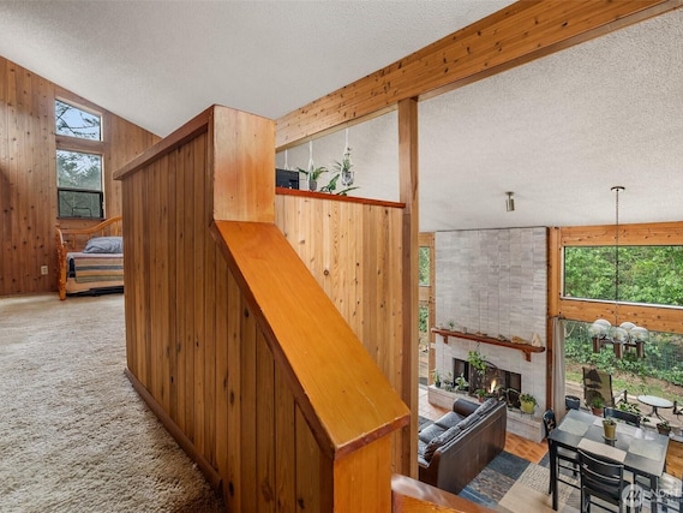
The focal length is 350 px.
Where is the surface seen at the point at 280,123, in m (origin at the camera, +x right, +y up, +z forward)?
(-0.76, 1.66, 4.35)

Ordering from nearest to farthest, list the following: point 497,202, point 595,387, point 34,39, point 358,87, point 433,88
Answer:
point 433,88
point 358,87
point 34,39
point 497,202
point 595,387

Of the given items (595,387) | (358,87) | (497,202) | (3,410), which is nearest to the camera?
(3,410)

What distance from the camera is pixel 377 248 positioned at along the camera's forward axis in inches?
96.2

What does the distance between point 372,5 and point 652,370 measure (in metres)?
7.04

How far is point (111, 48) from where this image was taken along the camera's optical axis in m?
3.63

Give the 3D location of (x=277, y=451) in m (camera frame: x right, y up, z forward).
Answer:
(-0.13, -0.41, 0.74)

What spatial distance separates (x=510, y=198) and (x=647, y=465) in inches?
132

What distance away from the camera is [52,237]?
526 centimetres

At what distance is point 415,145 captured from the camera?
2.70 meters

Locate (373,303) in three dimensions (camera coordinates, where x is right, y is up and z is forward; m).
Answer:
(0.23, -0.33, 2.44)

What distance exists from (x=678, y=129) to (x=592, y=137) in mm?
580

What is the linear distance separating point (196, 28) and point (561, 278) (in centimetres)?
652

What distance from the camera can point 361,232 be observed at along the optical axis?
231 cm

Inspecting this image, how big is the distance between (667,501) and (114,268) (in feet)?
24.7

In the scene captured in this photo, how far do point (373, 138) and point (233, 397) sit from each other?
3.74 m

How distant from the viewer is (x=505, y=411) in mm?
5762

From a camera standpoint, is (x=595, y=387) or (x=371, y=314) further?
(x=595, y=387)

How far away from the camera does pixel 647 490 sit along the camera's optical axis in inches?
155

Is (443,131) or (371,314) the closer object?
(371,314)

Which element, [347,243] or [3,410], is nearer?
[3,410]

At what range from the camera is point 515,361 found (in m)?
6.53

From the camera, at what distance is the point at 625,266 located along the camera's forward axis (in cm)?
577
